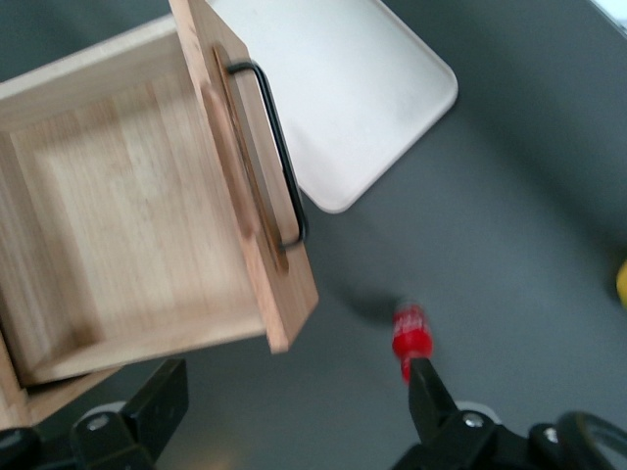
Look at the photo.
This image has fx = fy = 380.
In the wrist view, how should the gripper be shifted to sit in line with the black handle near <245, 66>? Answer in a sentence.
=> To line the gripper up with the black handle near <245, 66>, it should move 4.6 centimeters to the left and 16.3 centimeters up.
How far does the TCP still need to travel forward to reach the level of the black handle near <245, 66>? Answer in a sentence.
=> The approach-axis offset between the TCP and the black handle near <245, 66> is 14.8 centimeters.
